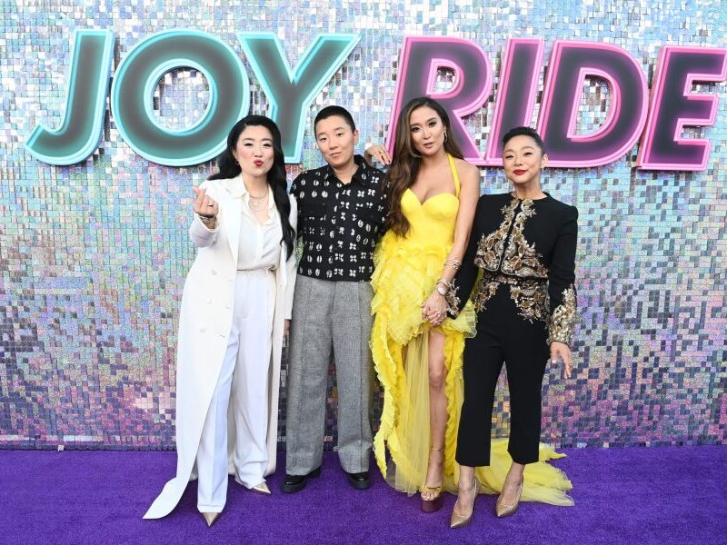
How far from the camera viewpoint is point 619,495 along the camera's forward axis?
285 centimetres

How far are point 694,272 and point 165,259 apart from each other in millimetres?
3437

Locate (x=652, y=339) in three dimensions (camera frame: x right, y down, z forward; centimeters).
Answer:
(191, 44, 342)

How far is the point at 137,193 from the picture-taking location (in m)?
3.17

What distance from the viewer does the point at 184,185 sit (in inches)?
125

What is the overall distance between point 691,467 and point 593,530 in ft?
3.68

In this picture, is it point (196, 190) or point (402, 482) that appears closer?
point (196, 190)

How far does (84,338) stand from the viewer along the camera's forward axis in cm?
326

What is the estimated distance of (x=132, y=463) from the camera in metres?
3.13

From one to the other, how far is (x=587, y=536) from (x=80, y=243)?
3299mm

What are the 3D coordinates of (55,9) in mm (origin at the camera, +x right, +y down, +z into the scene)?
(-1840, -1574, 3031)

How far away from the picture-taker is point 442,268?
2576 millimetres

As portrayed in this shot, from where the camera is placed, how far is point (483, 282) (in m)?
2.58

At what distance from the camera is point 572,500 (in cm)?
276

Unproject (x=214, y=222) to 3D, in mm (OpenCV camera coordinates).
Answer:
(-696, -231, 2369)

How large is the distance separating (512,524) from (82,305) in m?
2.83

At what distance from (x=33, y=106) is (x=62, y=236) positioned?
2.63ft

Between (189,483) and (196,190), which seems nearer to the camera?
(196,190)

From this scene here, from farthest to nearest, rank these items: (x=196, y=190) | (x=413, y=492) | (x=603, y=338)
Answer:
(x=603, y=338), (x=413, y=492), (x=196, y=190)

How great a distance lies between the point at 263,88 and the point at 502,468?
264 cm

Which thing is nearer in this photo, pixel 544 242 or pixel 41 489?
pixel 544 242

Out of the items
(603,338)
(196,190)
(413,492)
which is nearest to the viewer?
(196,190)

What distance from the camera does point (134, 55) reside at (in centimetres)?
302
